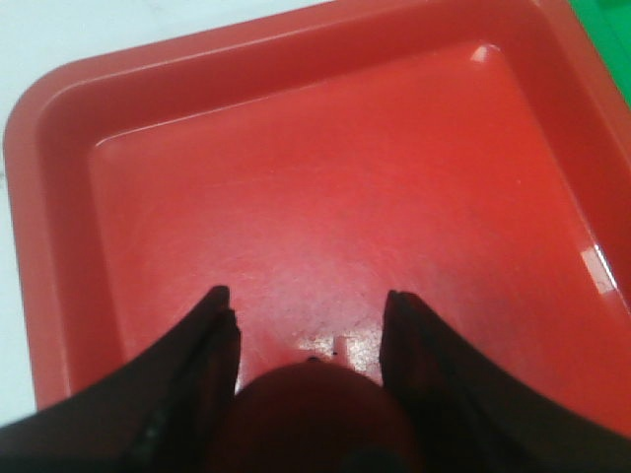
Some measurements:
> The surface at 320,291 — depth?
0.214 meters.
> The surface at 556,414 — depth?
0.070 meters.
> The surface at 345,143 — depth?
0.237 meters.
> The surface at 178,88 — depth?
0.226 meters.
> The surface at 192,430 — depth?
0.085 meters.
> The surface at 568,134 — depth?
0.228 meters.
